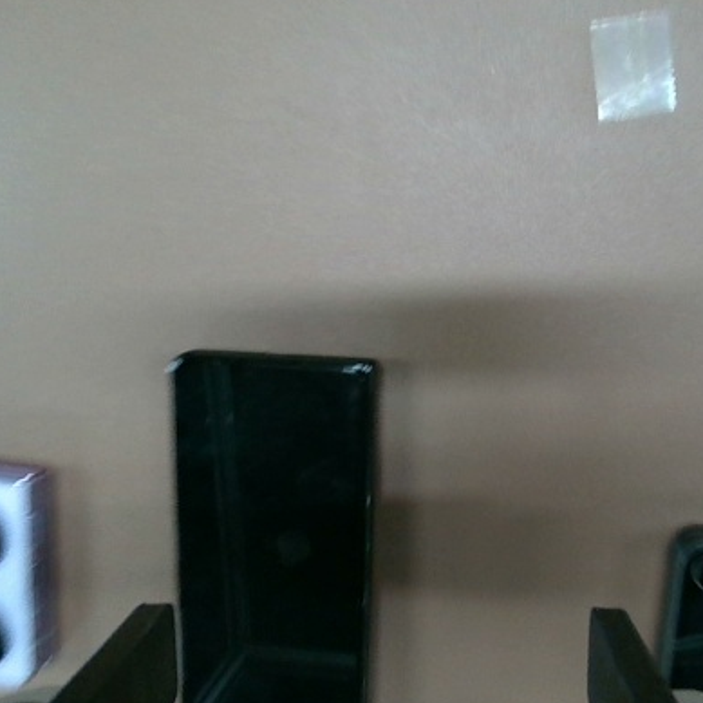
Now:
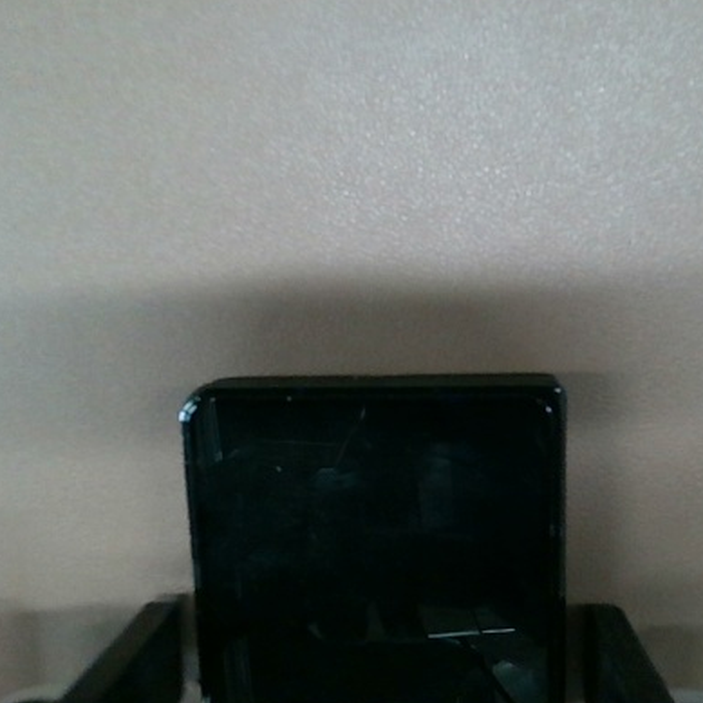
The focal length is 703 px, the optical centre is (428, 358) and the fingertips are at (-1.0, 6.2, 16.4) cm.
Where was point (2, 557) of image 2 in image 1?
[70, 442]
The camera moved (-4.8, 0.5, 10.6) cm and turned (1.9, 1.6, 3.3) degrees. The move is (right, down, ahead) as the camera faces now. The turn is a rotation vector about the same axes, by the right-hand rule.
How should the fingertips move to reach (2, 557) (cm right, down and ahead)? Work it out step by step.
In image 1: (70, 442)
Lens distortion: small
Without the rotation = (70, 442) rotated by (-1.9, -1.6, -3.3) degrees = (49, 489)
Parallax in y = 489 - 557 = -68 px
Pixels from centre = 489 - 358 = 131 px
Depth = (focal length × move down - pixels from centre × move ahead) / parallax = (703 × 0.5 - 131 × 10.6) / (-68) = (351.5 - 1388.6) / (-68) = -1037.1 / (-68) = 15.3 cm
Right of the camera = (x - centre x) × depth / focal length = (2 - 428) × 15.3 / 703 = -9.3 cm
Down from the camera = (y - centre y) × depth / focal length = (557 - 358) × 15.3 / 703 = 4.3 cm
Offset = (right, down, depth) - fingertips = (-9.3, 4.3, 15.3) - (-1.0, 6.2, 16.4) = (-8.3, -1.9, -1.1) cm
Would closing now pinch that exact spot? no
